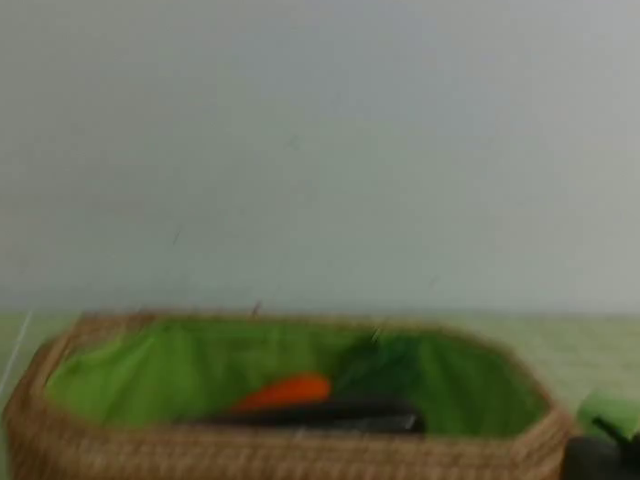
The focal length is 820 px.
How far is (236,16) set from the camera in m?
0.661

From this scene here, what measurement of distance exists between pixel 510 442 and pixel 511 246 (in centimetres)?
44.2

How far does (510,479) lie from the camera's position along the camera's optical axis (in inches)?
13.32

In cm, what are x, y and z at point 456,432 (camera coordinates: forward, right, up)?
(44.5, 7.4, -10.4)

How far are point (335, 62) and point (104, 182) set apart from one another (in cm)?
21.6

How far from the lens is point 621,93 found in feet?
2.388

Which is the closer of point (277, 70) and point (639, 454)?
point (639, 454)

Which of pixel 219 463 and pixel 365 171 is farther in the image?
pixel 365 171

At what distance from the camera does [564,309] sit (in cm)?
79.6

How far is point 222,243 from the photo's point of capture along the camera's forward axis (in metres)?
0.725

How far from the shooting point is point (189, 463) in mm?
312

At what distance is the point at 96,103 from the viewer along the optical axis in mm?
669

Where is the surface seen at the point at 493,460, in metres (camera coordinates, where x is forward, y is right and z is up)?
(0.334, 0.070, -0.090)

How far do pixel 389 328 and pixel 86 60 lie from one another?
34.7 cm

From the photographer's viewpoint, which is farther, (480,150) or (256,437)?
(480,150)

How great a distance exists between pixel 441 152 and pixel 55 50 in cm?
32.8

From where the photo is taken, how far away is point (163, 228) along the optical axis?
2.340ft

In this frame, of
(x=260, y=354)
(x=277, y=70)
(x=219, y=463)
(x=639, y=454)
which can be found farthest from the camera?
(x=277, y=70)

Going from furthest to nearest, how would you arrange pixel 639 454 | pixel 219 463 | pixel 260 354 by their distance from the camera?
pixel 260 354 → pixel 219 463 → pixel 639 454

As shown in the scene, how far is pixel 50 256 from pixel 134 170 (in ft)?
0.349

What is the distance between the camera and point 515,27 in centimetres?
69.4

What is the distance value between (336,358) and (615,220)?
1.320ft

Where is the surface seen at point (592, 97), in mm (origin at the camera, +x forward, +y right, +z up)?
(725, 233, 121)
